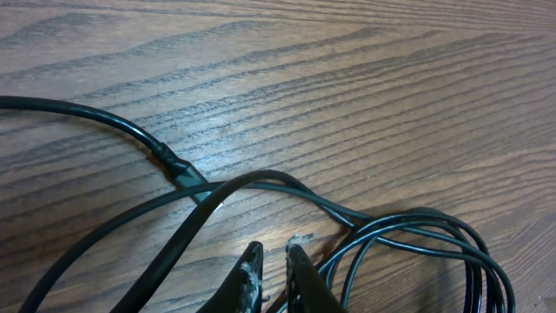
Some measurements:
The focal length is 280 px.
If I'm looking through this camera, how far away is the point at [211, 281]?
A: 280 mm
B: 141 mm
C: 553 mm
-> B
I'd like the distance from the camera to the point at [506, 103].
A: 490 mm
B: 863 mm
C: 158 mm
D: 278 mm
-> D
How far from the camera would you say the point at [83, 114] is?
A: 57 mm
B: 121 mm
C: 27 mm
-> B
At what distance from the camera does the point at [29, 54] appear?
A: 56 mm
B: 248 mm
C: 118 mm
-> C
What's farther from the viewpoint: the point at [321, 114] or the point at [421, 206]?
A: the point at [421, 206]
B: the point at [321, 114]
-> A
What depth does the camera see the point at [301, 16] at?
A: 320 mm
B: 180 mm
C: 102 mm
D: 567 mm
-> B
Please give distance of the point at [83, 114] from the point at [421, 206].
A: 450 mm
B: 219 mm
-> B
